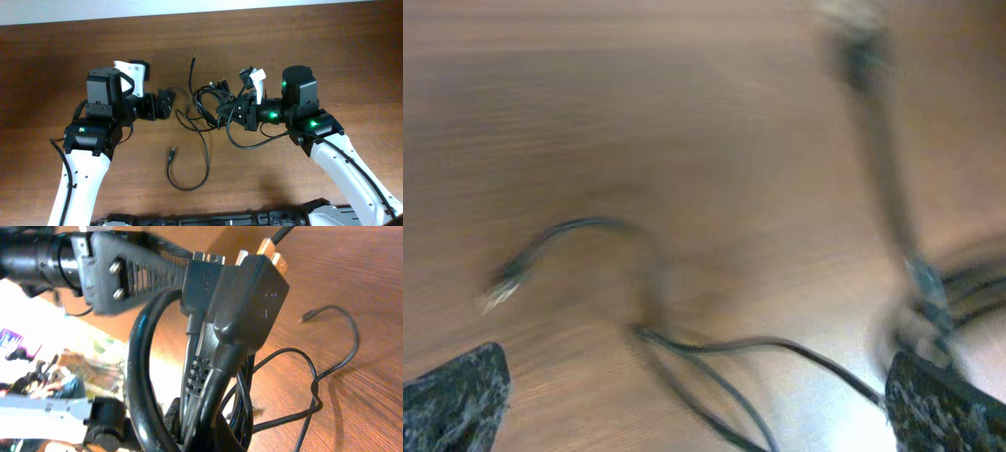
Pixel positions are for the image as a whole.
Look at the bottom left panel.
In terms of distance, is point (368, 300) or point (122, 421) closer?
point (368, 300)

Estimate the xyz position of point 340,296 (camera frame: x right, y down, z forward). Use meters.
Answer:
(0.243, -0.073, 0.348)

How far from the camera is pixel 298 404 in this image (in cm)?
30.6

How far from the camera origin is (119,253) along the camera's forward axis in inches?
6.06

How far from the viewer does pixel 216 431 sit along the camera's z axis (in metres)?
0.07

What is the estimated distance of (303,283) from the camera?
41.8cm

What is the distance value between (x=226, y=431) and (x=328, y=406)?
277mm

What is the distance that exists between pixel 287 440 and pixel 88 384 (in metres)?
2.70

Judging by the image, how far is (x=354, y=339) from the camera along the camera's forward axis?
298 millimetres

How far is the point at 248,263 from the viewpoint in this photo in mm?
77

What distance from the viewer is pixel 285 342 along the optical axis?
377mm

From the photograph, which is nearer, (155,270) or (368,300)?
(155,270)

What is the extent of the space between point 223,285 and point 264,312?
0.02 m

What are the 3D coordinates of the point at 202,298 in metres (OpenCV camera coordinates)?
(0.001, -0.019, 0.099)

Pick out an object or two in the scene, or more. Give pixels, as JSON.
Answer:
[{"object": "cables", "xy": [230, 365]}]

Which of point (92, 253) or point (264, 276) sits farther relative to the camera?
point (92, 253)

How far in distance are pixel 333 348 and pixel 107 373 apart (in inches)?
107.26

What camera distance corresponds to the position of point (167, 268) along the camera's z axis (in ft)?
0.54
